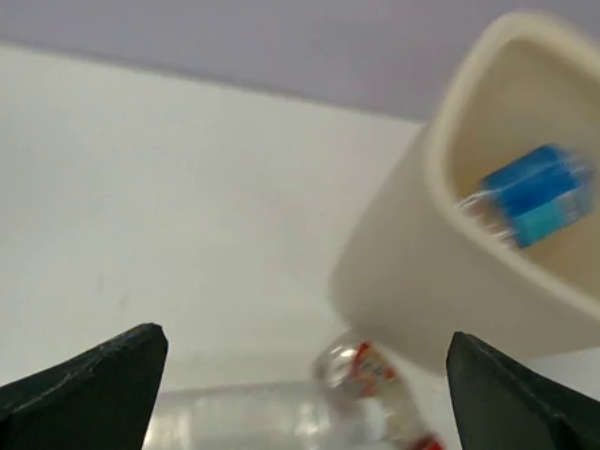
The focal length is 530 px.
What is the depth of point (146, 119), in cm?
55.5
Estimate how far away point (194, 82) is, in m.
0.587
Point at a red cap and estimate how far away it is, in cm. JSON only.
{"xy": [427, 449], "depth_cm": 48.9}
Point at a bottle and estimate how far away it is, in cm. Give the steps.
Position in the image: (541, 193)
Endpoints: (511, 162), (550, 233)
Apparent span = √((550 − 511)² + (233 − 162)²) = 81 px
Real span ≈ 6.7 cm
Depth = focal length × real span ÷ apparent span = 530 × 6.7 ÷ 81 = 43.8 cm
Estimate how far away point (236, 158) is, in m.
0.571
